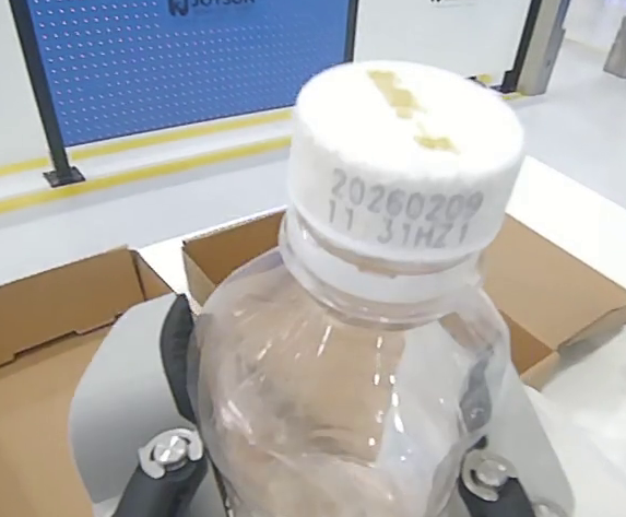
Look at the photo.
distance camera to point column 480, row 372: 9 centimetres.
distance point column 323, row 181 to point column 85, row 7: 241 centimetres.
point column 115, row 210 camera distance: 222 centimetres.
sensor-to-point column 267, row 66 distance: 275 centimetres.
